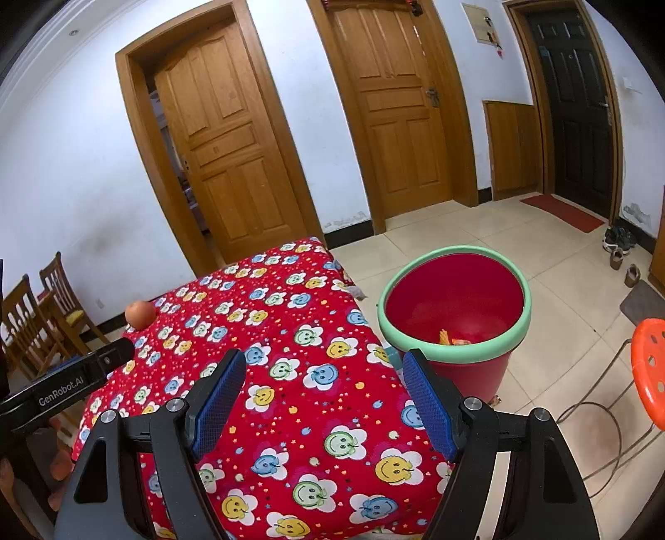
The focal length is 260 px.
From this vantage point, how far off is the spot at pixel (x=295, y=152)? Give it in centimetres. Answer in a sentence.
The camera is 142.0 centimetres from the spot at pixel (x=295, y=152).
From this vantage point, how far off is the spot at pixel (x=404, y=391)? Give it in centimetres. Answer in a sentence.
The camera is 22.8 centimetres from the spot at pixel (x=404, y=391).
From this vantage point, how far off is the spot at pixel (x=249, y=320)? Give it in centimetres. Answer in a sentence.
The camera is 39.3 centimetres from the spot at pixel (x=249, y=320).
From this vantage point, how far off is the spot at pixel (x=533, y=220)? Give it in centimetres. Answer in a sentence.
The camera is 141.1 centimetres from the spot at pixel (x=533, y=220).
From this vantage point, how far off is the spot at pixel (x=413, y=302)? Give it in centimetres. Answer in a sentence.
The camera is 46.2 centimetres from the spot at pixel (x=413, y=302).
From this vantage point, how far off is the spot at pixel (x=316, y=361)? Give it in centimetres. Answer in a sentence.
The camera is 29.0 centimetres from the spot at pixel (x=316, y=361).
